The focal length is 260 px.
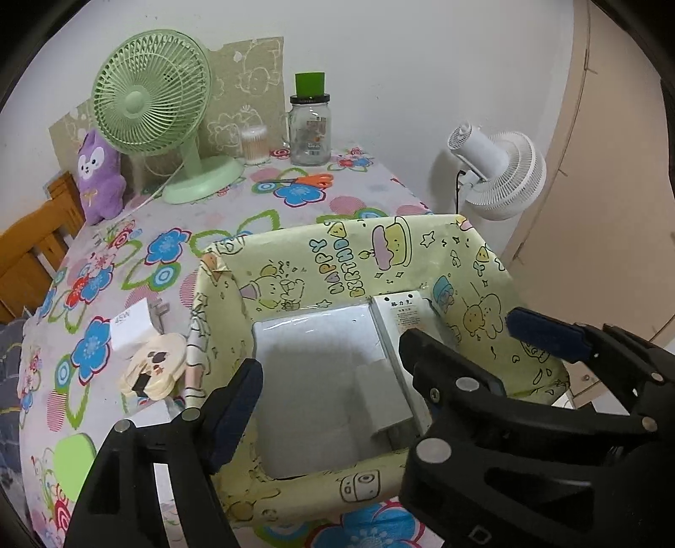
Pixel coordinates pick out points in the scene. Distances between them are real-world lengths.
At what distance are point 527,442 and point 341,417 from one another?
0.499 ft

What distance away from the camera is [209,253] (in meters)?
0.148

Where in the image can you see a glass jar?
(310, 130)

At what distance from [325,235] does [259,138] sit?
0.403 meters

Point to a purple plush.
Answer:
(101,176)

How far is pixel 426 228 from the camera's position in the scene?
18.4 cm

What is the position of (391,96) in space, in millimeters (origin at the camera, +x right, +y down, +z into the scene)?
(129, -497, 502)

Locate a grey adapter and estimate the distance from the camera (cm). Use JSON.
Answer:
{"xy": [382, 401], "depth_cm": 15.2}

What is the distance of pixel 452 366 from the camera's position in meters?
0.079

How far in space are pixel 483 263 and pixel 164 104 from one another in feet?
1.357

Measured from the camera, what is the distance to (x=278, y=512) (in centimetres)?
6.7

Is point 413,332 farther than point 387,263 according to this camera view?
No

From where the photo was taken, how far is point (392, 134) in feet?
1.933

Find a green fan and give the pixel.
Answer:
[155,105]

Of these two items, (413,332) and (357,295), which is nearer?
(413,332)

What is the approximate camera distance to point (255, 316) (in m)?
0.209

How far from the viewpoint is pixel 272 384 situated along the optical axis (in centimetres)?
19.1

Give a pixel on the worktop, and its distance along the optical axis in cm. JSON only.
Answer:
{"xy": [252, 214], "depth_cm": 34.6}

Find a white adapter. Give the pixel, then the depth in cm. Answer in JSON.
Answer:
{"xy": [130, 328], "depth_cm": 19.3}

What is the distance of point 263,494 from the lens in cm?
7.5

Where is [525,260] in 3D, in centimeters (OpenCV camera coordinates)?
(90.8, -16.7, 103.5)

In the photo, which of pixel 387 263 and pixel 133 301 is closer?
pixel 387 263

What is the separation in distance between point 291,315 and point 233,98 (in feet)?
1.669
